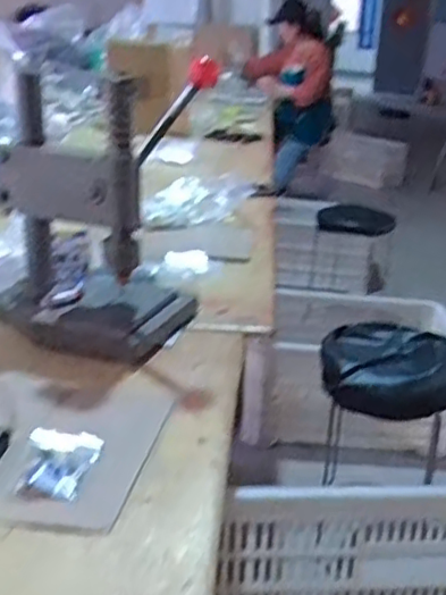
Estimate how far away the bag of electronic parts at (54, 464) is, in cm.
57.1
